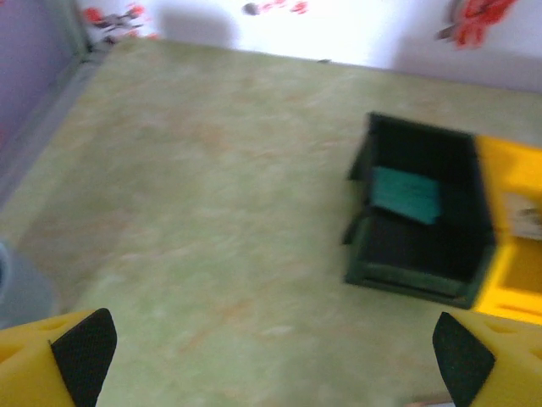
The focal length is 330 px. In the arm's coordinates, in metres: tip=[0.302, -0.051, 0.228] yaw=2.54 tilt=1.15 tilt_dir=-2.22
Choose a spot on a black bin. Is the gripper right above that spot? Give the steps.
Black bin: at (470, 212)
Spot straight below the gripper: (247, 398)
Gap right in the picture ≈ 0.206 m
Gap up in the picture ≈ 0.156 m
Picture right, in the arm's axes = (cos(yaw), sin(yaw)) = (cos(2.54), sin(2.54)) = (-0.824, 0.566)
Picture up, in the arm's axes = (-sin(yaw), cos(yaw)) = (-0.566, -0.824)
Move = gap right × picture right + gap up × picture up = 0.206 × (-0.824, 0.566) + 0.156 × (-0.566, -0.824) = (-0.258, -0.012) m
New position = tip + move = (0.302, -0.051) + (-0.258, -0.012) = (0.044, -0.063) m
Length of the move = √((-0.258)² + (-0.012)²) = 0.258 m
Lined up (within 0.02 m)? 0.258 ≥ 0.02, so no
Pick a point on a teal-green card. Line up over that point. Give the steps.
Teal-green card: at (406, 193)
Spot straight below the gripper: (247, 398)
Gap right in the picture ≈ 0.172 m
Gap up in the picture ≈ 0.209 m
Picture right, in the arm's axes = (cos(yaw), sin(yaw)) = (cos(2.54), sin(2.54)) = (-0.824, 0.566)
Picture up, in the arm's axes = (-sin(yaw), cos(yaw)) = (-0.566, -0.824)
Move = gap right × picture right + gap up × picture up = 0.172 × (-0.824, 0.566) + 0.209 × (-0.566, -0.824) = (-0.260, -0.075) m
New position = tip + move = (0.302, -0.051) + (-0.260, -0.075) = (0.042, -0.126) m
Length of the move = √((-0.260)² + (-0.075)²) = 0.271 m
Lined up to begin with (within 0.02 m)? 0.271 ≥ 0.02, so no
